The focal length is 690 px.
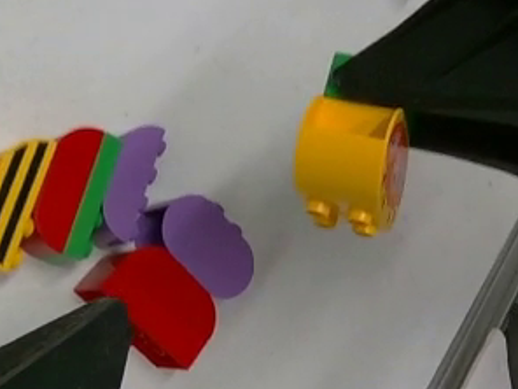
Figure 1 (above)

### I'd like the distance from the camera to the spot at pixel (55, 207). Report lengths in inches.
12.8 inches

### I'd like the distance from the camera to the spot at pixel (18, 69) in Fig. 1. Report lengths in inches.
14.0 inches

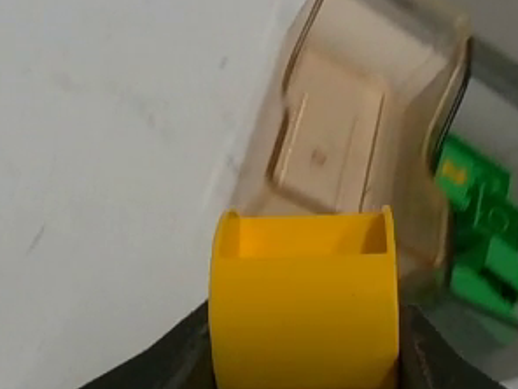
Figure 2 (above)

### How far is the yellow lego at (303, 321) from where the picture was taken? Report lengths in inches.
4.5 inches

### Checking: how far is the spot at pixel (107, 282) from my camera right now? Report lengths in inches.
11.0 inches

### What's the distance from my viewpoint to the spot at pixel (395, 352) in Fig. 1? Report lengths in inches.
19.4 inches

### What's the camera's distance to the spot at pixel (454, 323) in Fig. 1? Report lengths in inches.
21.2 inches

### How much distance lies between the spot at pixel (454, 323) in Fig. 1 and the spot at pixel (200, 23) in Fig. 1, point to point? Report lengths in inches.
11.9 inches

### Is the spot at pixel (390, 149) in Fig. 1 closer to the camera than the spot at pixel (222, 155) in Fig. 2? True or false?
True

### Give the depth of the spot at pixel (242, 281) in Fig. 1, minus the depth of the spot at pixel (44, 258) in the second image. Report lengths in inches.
4.2 inches

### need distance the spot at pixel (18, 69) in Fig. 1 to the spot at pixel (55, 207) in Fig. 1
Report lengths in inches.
3.1 inches

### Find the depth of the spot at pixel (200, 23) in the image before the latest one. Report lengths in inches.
16.8 inches

